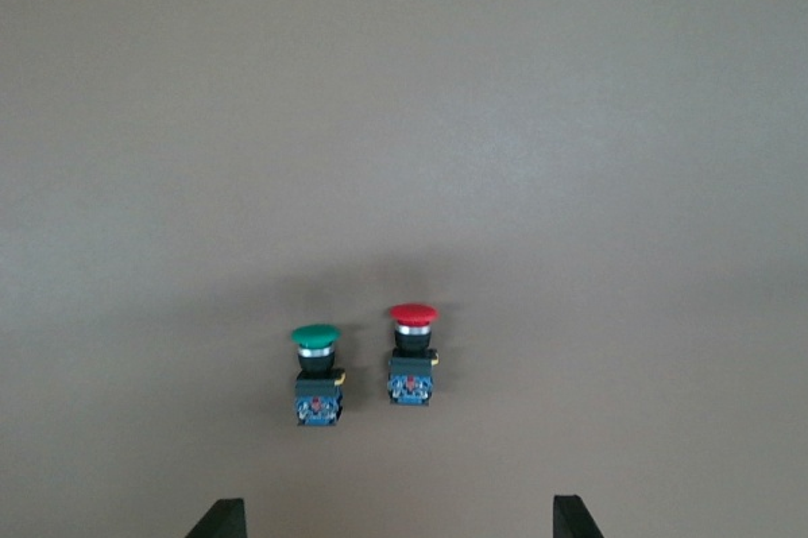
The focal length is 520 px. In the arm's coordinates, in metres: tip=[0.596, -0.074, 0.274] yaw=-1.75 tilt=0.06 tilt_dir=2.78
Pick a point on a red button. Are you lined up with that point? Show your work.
Red button: at (414, 314)
Spot straight below the gripper: (421, 336)
Offset right in the picture ≈ -0.004 m
Offset up in the picture ≈ 0.018 m
Picture right, in the arm's axes = (cos(yaw), sin(yaw)) = (cos(-1.75), sin(-1.75)) = (-0.178, -0.984)
Picture up, in the arm's axes = (-sin(yaw), cos(yaw)) = (0.984, -0.178)
Move = offset right · picture right + offset up · picture up = -0.004 · (-0.178, -0.984) + 0.018 · (0.984, -0.178) = (0.018, 0.001) m
New position = tip + move = (0.596, -0.074) + (0.018, 0.001) = (0.614, -0.073) m
Distance to move = √(0.018² + 0.001²) = 0.018 m
Lined up (within 0.02 m)? 0.018 < 0.02, so yes
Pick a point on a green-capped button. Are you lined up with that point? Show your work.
Green-capped button: at (316, 337)
Spot straight below the gripper: (421, 336)
Offset right in the picture ≈ -0.083 m
Offset up in the picture ≈ 0.000 m
Picture right, in the arm's axes = (cos(yaw), sin(yaw)) = (cos(-1.75), sin(-1.75)) = (-0.178, -0.984)
Picture up, in the arm's axes = (-sin(yaw), cos(yaw)) = (0.984, -0.178)
Move = offset right · picture right + offset up · picture up = -0.083 · (-0.178, -0.984) + 0.000 · (0.984, -0.178) = (0.015, 0.082) m
New position = tip + move = (0.596, -0.074) + (0.015, 0.082) = (0.611, 0.008) m
Distance to move = √(0.015² + 0.082²) = 0.083 m
Lined up (within 0.02 m)? 0.083 ≥ 0.02, so no
